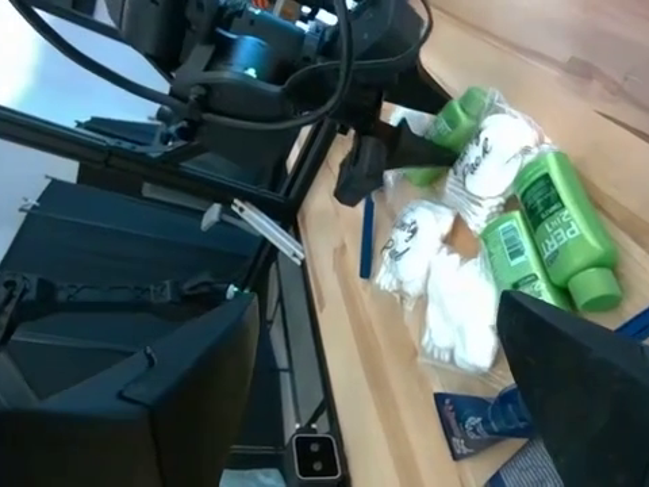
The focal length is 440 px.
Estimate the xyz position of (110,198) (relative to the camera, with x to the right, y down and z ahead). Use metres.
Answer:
(-1.582, -0.335, 3.343)

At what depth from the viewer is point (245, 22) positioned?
0.300m

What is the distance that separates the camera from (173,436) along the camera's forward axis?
65mm

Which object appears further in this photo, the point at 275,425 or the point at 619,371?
the point at 275,425

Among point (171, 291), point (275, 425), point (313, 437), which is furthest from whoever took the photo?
point (275, 425)

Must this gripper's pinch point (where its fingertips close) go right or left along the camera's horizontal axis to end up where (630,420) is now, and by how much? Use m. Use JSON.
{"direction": "right", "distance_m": 0.029}

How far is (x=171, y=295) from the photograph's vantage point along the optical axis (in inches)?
32.79

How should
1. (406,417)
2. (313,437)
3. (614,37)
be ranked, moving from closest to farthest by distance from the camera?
(614,37), (406,417), (313,437)

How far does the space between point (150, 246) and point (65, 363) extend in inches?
37.20

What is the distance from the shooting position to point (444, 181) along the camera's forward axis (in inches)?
15.41

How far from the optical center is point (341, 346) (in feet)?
1.614

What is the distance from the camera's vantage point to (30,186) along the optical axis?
11.351ft

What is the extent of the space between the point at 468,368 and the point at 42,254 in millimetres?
3125

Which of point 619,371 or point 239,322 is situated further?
point 239,322

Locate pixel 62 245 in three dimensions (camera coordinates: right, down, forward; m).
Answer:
(-1.677, 0.013, 2.912)

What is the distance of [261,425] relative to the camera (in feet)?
8.493

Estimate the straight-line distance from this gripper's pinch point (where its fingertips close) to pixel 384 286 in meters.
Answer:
0.311

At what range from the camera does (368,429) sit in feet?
1.329

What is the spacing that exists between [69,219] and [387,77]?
3296 millimetres

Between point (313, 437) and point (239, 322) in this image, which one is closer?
point (239, 322)

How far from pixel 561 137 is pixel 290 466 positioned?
35.7cm

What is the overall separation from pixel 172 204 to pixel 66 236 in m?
0.743

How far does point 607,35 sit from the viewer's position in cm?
27.1

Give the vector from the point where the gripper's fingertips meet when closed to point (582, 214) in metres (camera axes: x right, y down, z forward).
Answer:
(0.125, -0.034, 0.125)

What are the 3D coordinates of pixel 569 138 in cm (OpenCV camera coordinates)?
(16.0, -6.8, 27.9)

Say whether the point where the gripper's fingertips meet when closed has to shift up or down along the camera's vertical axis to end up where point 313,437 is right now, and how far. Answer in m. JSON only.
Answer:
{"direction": "down", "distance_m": 0.169}

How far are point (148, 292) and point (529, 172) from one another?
74.1cm
